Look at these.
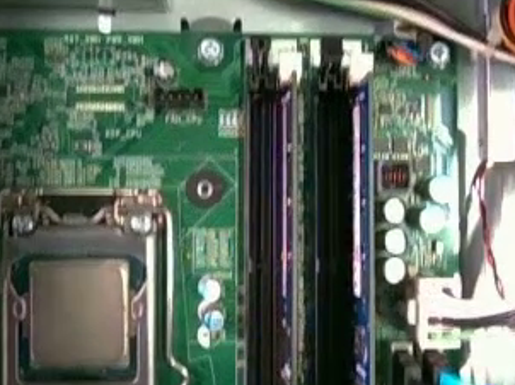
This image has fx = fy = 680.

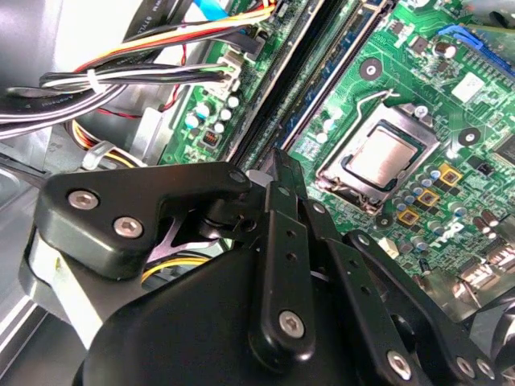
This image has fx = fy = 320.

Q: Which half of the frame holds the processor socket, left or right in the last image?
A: right
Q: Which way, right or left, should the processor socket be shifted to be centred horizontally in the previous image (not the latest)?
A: right
